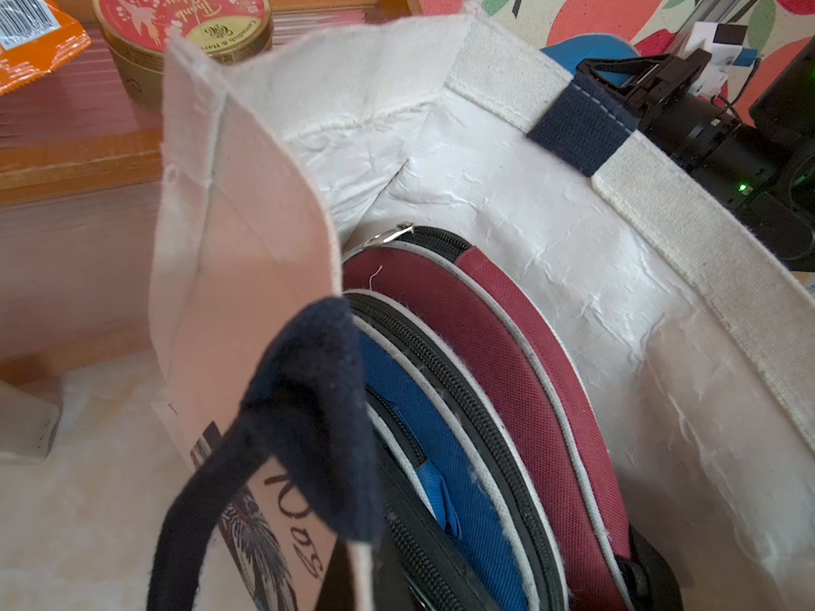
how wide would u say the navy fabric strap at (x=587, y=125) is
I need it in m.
roughly 0.031 m

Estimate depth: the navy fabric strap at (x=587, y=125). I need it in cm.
Roughly 15.3 cm.

